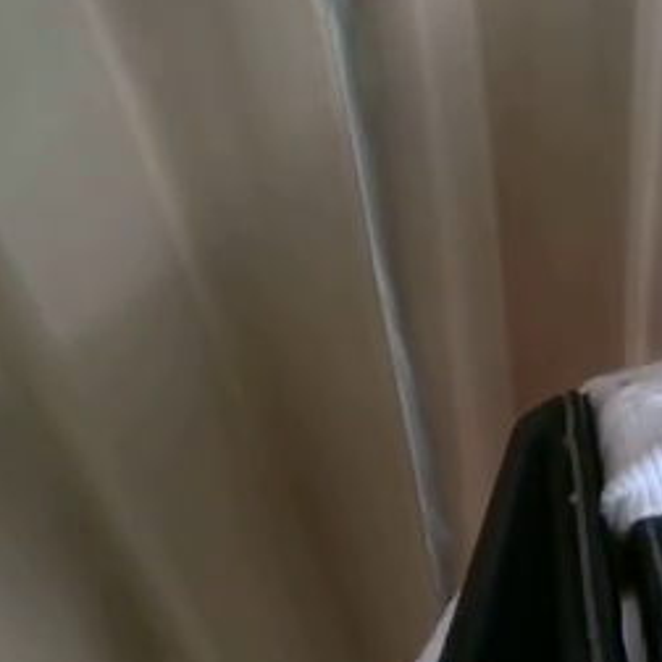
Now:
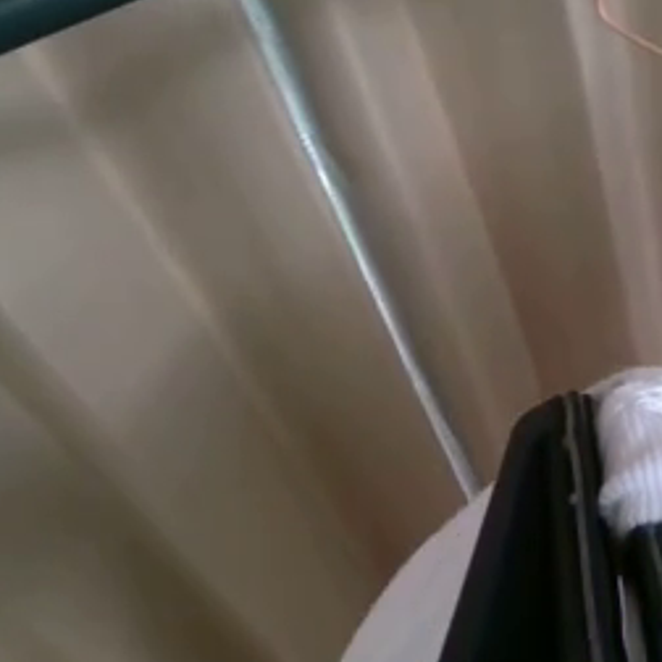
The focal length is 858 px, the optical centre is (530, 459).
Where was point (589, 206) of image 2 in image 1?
[611, 125]
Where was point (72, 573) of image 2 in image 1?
out of view
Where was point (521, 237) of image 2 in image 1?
[527, 149]
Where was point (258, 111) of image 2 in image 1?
out of view
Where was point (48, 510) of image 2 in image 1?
out of view
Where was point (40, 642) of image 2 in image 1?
out of view
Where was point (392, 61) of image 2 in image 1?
out of view
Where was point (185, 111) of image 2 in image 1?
out of view
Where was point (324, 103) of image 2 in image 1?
out of view
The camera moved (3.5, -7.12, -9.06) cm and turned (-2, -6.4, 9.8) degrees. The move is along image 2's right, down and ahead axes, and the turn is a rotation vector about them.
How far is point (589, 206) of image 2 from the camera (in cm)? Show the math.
Match in image 1: (611, 125)
Lens distortion: small
Without the rotation = (611, 125) rotated by (2, 6.4, -9.8) degrees = (648, 68)
Disparity in y = 68 - 206 = -138 px
Pixels from centre = 68 - 459 = -391 px
Depth = (focal length * move down - pixels from centre * move ahead) / disparity = (858 * (-7.12) - (-391) * (-9.06)) / (-138) = (-6108.96 - 3542.46) / (-138) = -9651.42 / (-138) = 69.9 cm
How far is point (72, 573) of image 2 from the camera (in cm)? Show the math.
Match in image 1: out of view, so can't triangulate
Estimated depth: about 70.2 cm
